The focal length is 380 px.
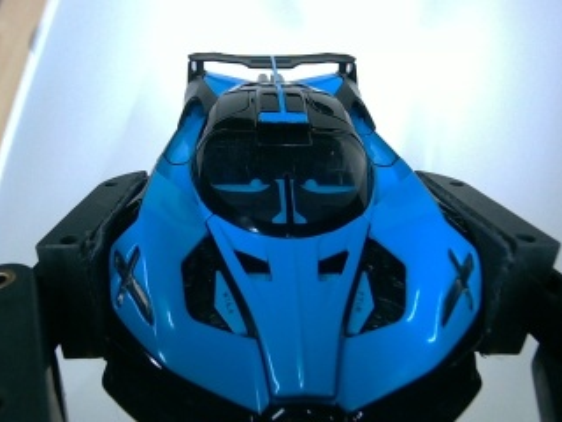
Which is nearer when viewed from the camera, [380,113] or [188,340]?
[188,340]

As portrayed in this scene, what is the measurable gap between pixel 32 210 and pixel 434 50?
13.01 inches

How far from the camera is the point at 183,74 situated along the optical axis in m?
0.30

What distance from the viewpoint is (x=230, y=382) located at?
60 millimetres

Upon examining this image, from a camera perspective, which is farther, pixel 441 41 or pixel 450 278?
pixel 441 41

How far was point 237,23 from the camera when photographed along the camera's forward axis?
0.30 metres

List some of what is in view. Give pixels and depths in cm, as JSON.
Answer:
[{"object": "white bin", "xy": [501, 97], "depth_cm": 26.3}]

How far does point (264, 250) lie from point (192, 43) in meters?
0.28

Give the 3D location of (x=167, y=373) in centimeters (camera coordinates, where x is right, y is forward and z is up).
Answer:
(-1.9, 6.2, -2.7)

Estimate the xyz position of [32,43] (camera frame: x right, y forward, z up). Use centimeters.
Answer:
(-22.9, 33.5, 15.5)

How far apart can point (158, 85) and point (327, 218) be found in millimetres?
269

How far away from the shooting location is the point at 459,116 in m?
0.26

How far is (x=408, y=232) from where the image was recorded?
81 millimetres

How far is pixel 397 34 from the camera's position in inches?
11.17

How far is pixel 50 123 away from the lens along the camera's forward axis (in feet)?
1.02

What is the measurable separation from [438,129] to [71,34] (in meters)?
0.32

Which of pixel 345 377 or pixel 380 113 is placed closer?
pixel 345 377

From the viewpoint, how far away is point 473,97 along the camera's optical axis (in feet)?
0.87
